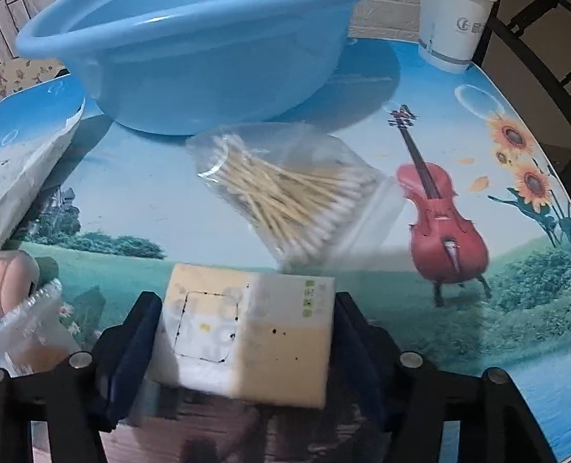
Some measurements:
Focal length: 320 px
Q1. The spot at pixel (x=354, y=294) or the spot at pixel (x=383, y=219), farther from camera?
A1. The spot at pixel (x=383, y=219)

Q2. Find the depth of the spot at pixel (x=102, y=267).
A2. ~14.2 centimetres

Q3. Checking: how far is the spot at pixel (x=162, y=375) from my camera right now?
A3. ~9.2 centimetres

Q4. What's the distance from my viewpoint to the spot at pixel (x=9, y=350)?
A4. ~8.5 centimetres

Q5. Where along the depth axis is the spot at pixel (x=227, y=238), counting from the camera?
A5. ~15.1 centimetres

Q6. Camera-to-spot at pixel (x=119, y=199) range?
A6. ~16.5 centimetres

Q7. how far the spot at pixel (x=227, y=238) from the spot at pixel (x=102, y=267)
A7. ~6.7 centimetres

Q8. What's the length of the vector from the spot at pixel (x=383, y=219) to the spot at pixel (x=162, y=375)?
A8. ~12.2 centimetres

